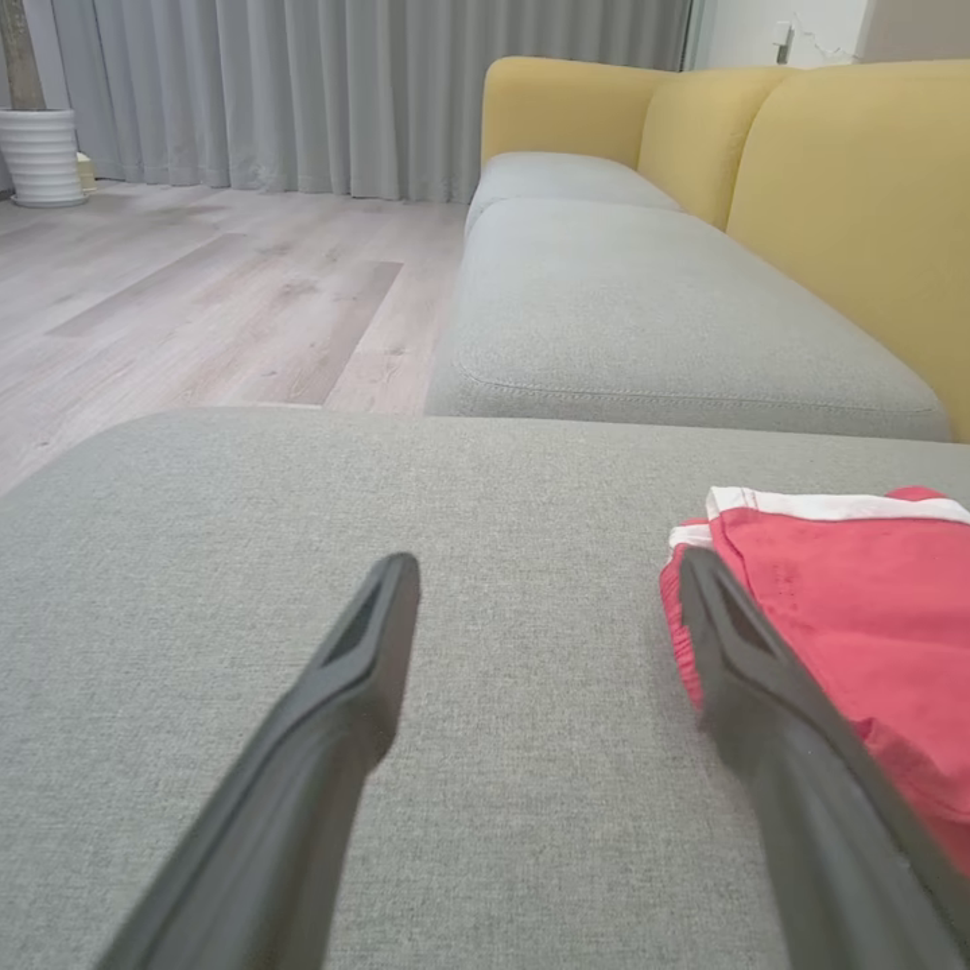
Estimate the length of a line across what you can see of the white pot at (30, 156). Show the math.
True size ~ 27.5 cm
Edges: (6, 160), (75, 150)
Apparent size = sqrt((75 - 6)**2 + (160 - 150)**2) = 70 px
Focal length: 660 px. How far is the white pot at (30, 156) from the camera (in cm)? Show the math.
Depth = focal length * true size / apparent size = 660 * 27.5 / 70 = 259.3 cm
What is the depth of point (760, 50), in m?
2.21
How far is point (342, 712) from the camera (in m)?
0.07
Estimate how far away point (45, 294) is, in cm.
177.2
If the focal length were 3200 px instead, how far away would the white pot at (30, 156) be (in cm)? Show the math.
Depth = focal length * true size / apparent size = 3200 * 27.5 / 70 = 1257.1 cm
